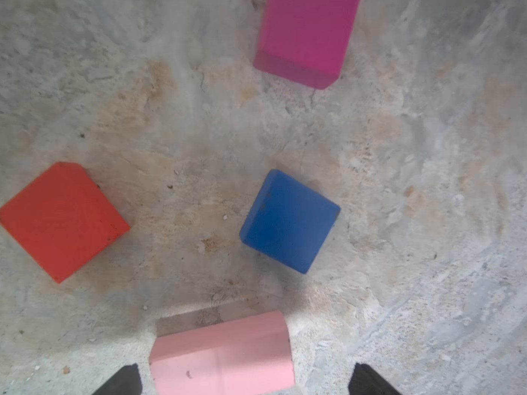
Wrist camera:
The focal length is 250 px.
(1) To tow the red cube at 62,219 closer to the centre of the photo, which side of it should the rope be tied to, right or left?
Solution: Right.
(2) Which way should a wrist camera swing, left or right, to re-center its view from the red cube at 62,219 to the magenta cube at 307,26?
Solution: Right.
